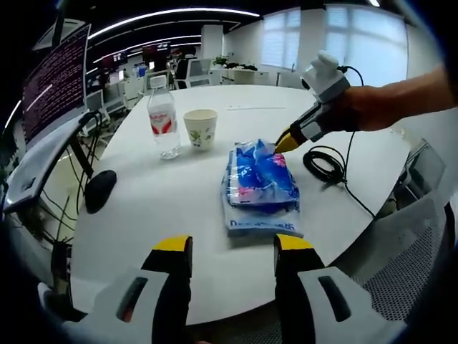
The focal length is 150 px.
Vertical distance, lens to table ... 19.1 cm
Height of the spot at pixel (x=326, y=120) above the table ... 12.6 cm
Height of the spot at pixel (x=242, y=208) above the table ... 1.5 cm
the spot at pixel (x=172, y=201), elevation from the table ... 0.0 cm
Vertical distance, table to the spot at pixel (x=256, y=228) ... 2.8 cm
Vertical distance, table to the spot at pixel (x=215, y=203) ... 0.0 cm
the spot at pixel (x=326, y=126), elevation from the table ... 11.7 cm
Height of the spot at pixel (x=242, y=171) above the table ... 2.6 cm
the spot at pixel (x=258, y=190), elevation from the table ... 2.7 cm
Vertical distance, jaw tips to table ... 7.1 cm
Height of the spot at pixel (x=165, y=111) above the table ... 10.6 cm
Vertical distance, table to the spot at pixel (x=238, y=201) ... 2.3 cm
